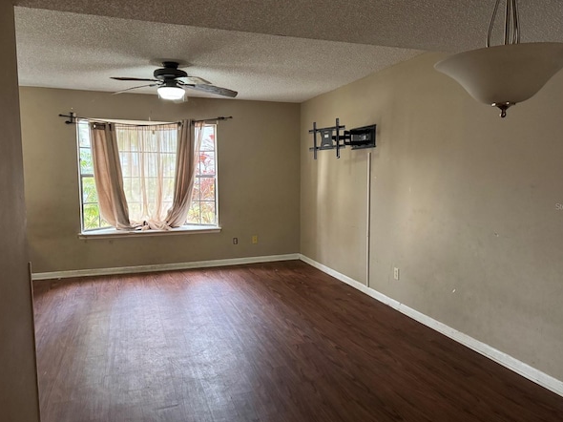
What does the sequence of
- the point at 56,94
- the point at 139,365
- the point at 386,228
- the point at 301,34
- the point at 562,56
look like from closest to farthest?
1. the point at 562,56
2. the point at 301,34
3. the point at 139,365
4. the point at 386,228
5. the point at 56,94

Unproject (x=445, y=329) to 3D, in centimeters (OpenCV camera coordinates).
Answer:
(140, 101, 345)

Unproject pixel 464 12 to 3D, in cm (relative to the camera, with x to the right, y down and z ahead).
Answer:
(94, -101, 205)

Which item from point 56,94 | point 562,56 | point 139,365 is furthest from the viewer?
point 56,94

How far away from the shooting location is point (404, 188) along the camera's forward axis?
390 cm

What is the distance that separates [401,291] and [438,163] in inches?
52.3

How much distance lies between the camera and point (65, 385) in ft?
8.78

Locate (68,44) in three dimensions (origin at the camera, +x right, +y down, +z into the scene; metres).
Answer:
(-1.71, -1.34, 3.25)

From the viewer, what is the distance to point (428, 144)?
3575mm

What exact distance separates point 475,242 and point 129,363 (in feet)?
9.05

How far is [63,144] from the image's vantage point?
5161 millimetres

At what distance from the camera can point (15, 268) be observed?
5.90ft

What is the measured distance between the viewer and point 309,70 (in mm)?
4086

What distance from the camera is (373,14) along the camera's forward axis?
205 cm

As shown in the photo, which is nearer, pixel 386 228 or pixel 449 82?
pixel 449 82

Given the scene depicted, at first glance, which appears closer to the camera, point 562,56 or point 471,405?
point 562,56

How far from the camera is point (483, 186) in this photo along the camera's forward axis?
3046mm

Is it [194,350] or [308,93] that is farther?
[308,93]

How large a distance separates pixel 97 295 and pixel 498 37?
4439mm

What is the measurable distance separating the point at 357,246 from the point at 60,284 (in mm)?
3631

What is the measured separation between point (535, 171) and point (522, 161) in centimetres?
12

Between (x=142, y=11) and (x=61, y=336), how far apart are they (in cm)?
274

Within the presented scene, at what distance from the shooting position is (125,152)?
543 cm
